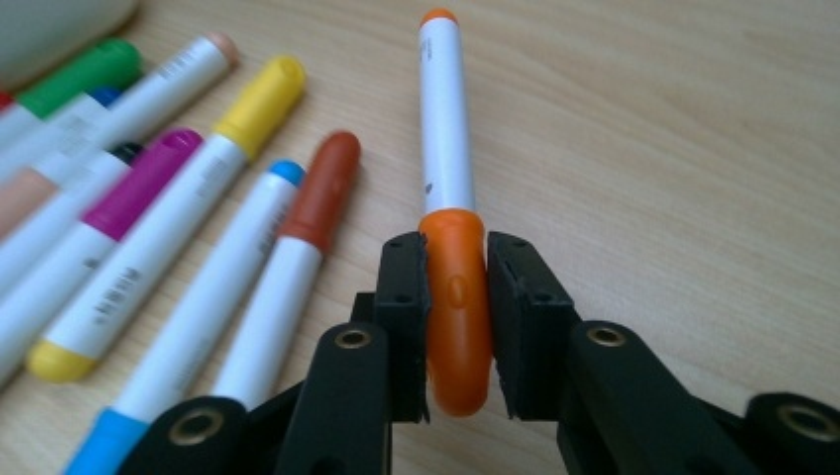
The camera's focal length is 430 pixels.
- dist the orange marker near (x=448, y=159) to the magenta-capped marker near (x=90, y=238) (cm)?
- 12 centimetres
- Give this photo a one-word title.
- Markers
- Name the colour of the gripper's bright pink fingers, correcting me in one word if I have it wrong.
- Black
- Give the depth of the yellow marker near (x=159, y=218) relative to the camera. Use cm.
- 14 centimetres
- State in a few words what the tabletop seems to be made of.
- Light wood or wood laminate
- Which one is deeper in the image, the table near (x=692, y=149) or the blue-tipped marker near (x=214, y=325)?
- the table
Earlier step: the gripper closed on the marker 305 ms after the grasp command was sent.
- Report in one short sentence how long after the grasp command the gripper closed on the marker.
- The gripper closed 305 ms after the grasp command.
